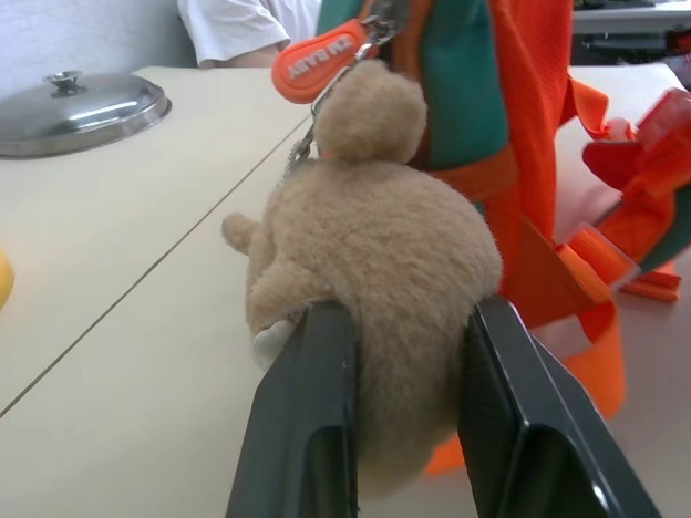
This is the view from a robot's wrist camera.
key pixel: no key in view
